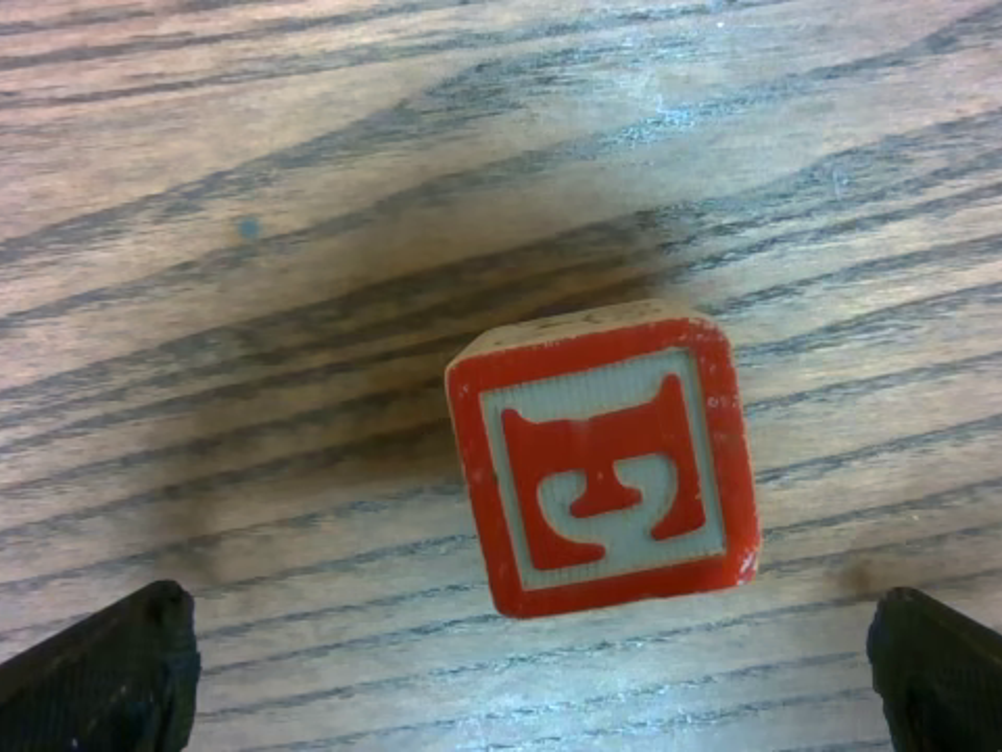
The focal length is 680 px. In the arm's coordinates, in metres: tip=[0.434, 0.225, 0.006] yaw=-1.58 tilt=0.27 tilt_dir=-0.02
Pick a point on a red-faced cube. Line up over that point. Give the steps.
Red-faced cube: at (593, 400)
Going straight down, the gripper lands at: (548, 583)
Gap right in the picture ≈ 0.005 m
Gap up in the picture ≈ 0.035 m
Picture right, in the arm's axes = (cos(yaw), sin(yaw)) = (cos(-1.58), sin(-1.58)) = (-0.009, -1.000)
Picture up, in the arm's axes = (-sin(yaw), cos(yaw)) = (1.000, -0.009)
Move = gap right × picture right + gap up × picture up = 0.005 × (-0.009, -1.000) + 0.035 × (1.000, -0.009) = (0.035, -0.005) m
New position = tip + move = (0.434, 0.225) + (0.035, -0.005) = (0.469, 0.220) m
Distance to move = √(0.035² + (-0.005)²) = 0.035 m
Lined up before moving (within 0.02 m)? 0.035 ≥ 0.02, so no
